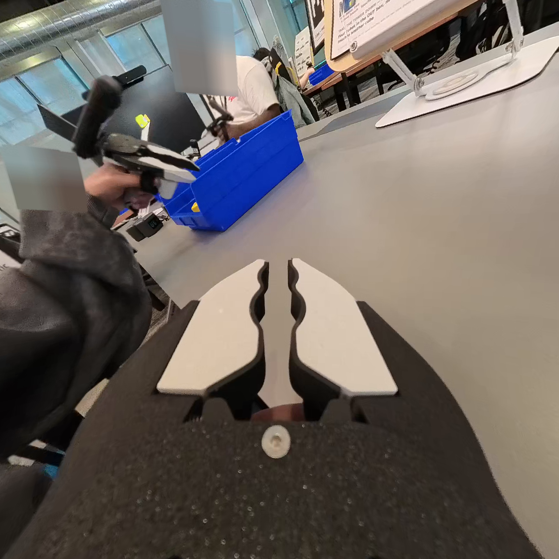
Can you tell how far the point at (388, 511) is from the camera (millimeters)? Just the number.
41

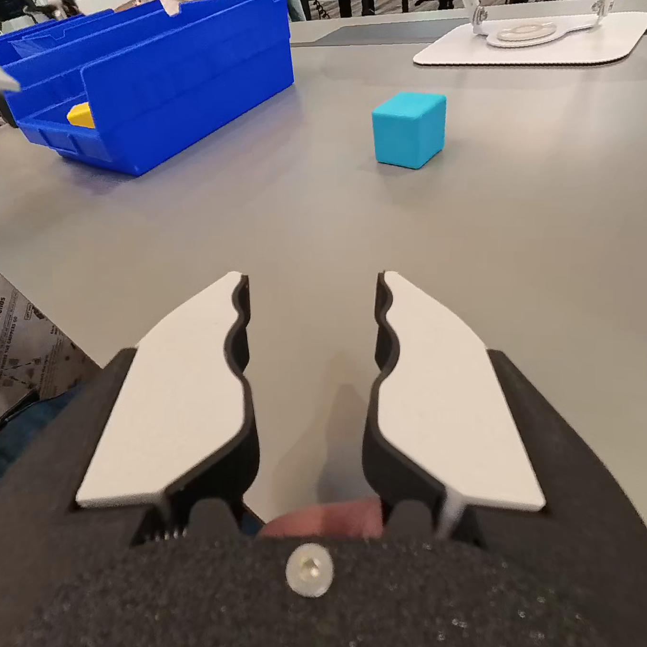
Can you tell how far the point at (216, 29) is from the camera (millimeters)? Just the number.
382

